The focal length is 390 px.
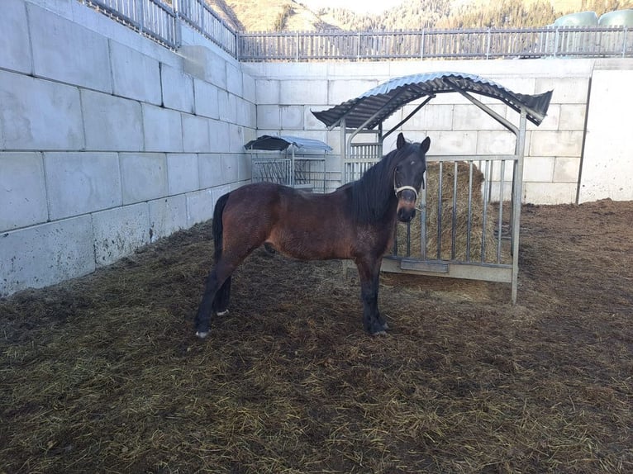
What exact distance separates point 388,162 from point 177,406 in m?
2.38

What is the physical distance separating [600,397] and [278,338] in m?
2.31

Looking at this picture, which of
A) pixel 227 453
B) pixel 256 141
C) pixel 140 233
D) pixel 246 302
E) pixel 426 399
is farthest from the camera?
pixel 256 141

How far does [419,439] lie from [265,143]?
8478 millimetres

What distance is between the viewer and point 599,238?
284 inches

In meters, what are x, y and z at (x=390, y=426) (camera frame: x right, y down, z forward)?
(0.42, 1.08, 2.25)

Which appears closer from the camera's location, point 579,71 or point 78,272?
point 78,272

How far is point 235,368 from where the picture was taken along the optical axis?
9.39ft

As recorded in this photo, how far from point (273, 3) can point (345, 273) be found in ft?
74.4

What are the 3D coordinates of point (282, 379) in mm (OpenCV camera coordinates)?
(-237, 985, 2729)

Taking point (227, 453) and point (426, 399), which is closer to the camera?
point (227, 453)

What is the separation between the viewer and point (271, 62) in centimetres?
1127

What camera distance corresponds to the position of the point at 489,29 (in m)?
10.9

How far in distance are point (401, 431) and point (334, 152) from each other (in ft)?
31.6

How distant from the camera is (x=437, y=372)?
2844 mm

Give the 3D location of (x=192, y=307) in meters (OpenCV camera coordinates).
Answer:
(-1.24, 0.71, 3.95)

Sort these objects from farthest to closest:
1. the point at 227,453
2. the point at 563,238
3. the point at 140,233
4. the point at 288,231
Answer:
the point at 563,238 → the point at 140,233 → the point at 288,231 → the point at 227,453

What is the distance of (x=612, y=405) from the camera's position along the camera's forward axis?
247 cm

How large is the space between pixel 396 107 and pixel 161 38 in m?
4.55

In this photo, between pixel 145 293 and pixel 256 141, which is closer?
pixel 145 293

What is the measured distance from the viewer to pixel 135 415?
91.0 inches

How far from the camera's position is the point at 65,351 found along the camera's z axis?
3.04 meters

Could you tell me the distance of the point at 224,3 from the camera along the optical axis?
21.4m
